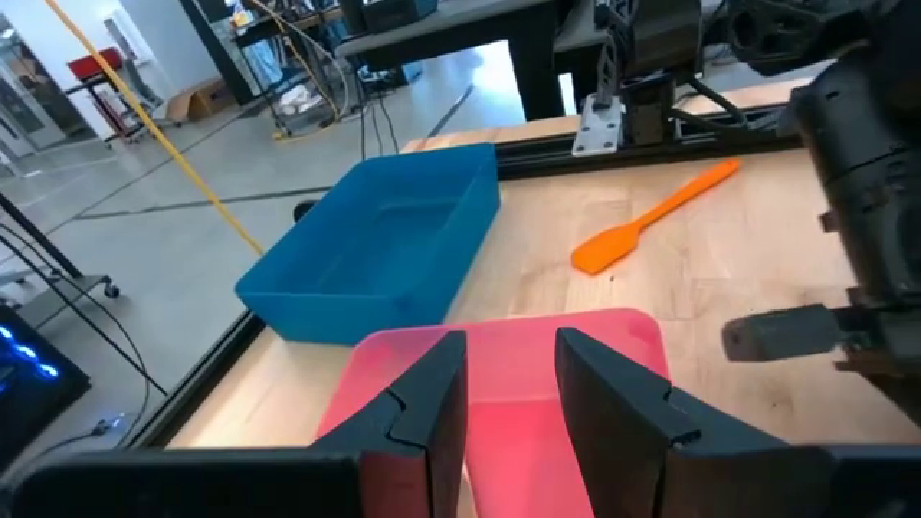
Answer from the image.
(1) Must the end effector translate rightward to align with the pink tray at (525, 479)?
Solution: yep
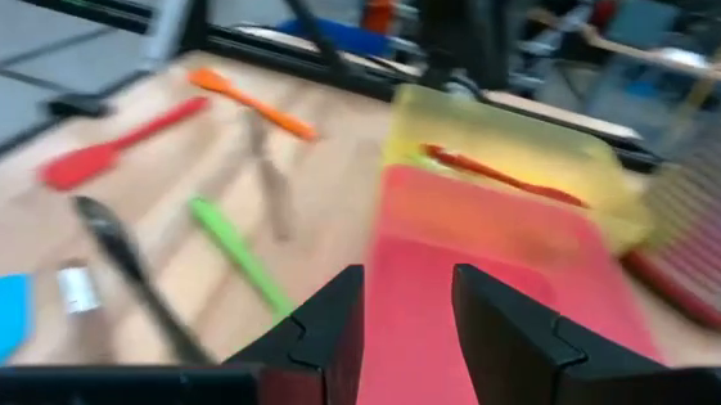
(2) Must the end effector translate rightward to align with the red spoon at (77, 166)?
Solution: nope
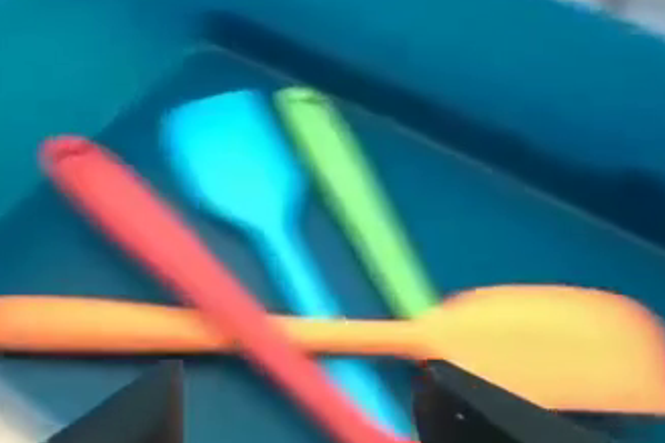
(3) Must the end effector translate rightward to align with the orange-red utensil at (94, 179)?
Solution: nope
